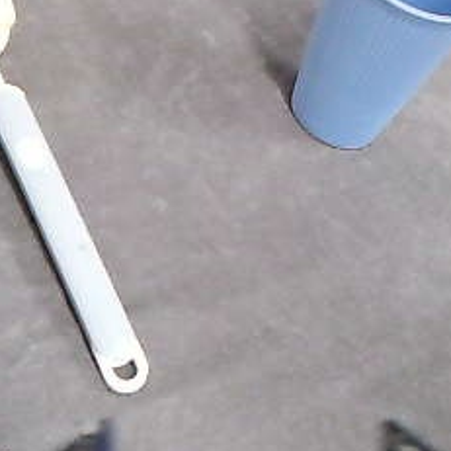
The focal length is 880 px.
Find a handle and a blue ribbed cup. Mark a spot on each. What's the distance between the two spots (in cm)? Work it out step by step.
Handle: at (88, 287), depth ≈ 38.2 cm
Blue ribbed cup: at (358, 49), depth ≈ 45.8 cm
Offset across the image ≈ 17.5 cm
Depth offset = 45.8 - 38.2 = 7.6 cm
Distance = √(offset across the image² + depth offset²) = √(17.5² + 7.6²) = 19.1 cm
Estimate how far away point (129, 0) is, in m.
0.536
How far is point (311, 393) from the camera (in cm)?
41.0
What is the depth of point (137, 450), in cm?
36.4
